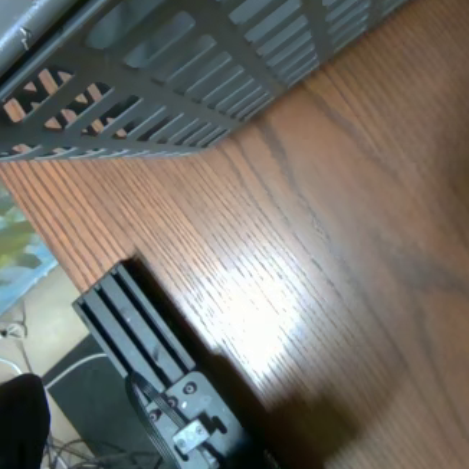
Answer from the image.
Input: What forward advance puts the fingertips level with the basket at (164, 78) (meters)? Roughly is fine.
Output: 0.11m
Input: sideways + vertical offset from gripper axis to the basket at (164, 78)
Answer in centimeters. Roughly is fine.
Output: 4cm to the left, 5cm up
